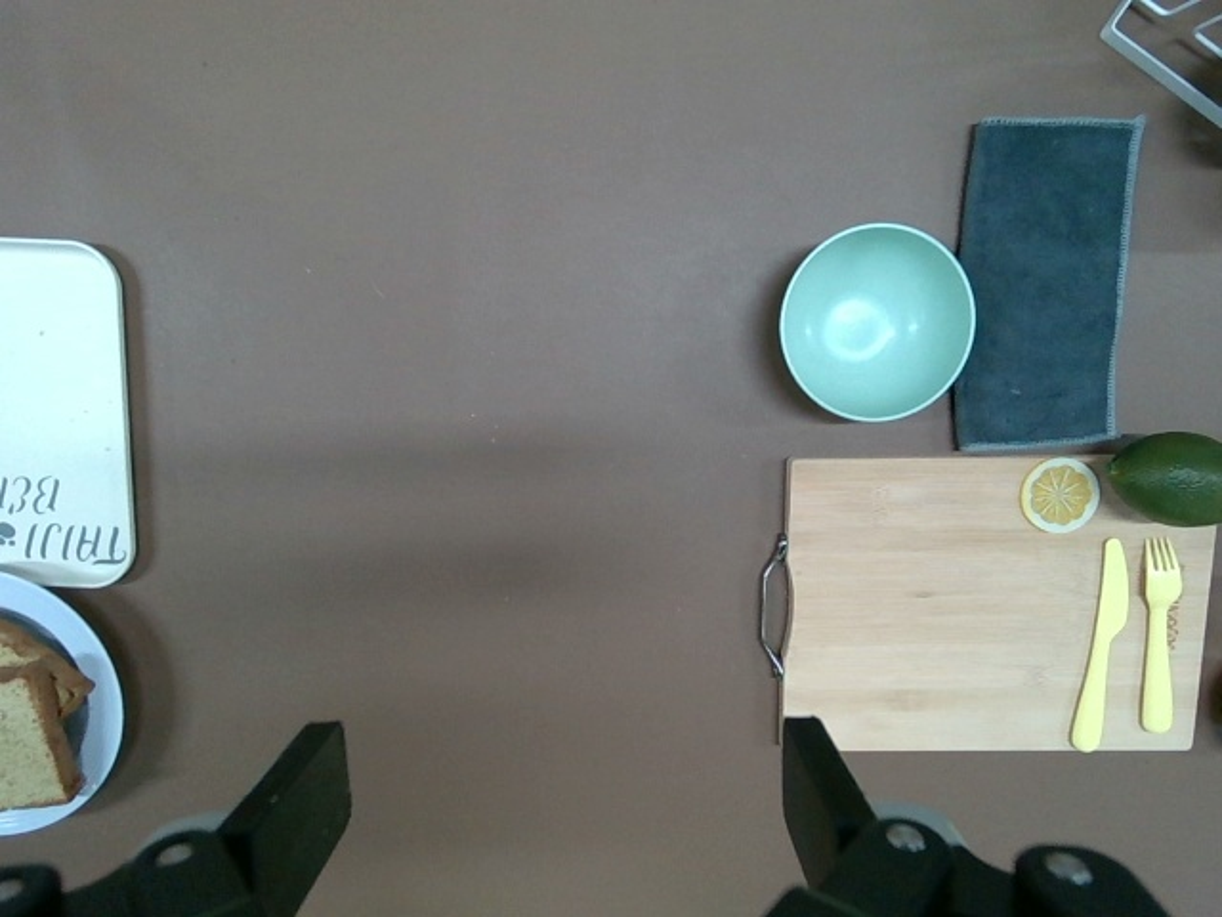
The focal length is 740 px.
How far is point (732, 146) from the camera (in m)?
0.54
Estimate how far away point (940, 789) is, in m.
0.60
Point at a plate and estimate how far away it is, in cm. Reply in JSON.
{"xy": [65, 449], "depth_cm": 57.0}
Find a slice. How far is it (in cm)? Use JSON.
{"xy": [41, 774], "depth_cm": 54.6}
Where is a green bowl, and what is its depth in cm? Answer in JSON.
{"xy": [881, 304], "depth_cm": 54.1}
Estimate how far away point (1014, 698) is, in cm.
58.3
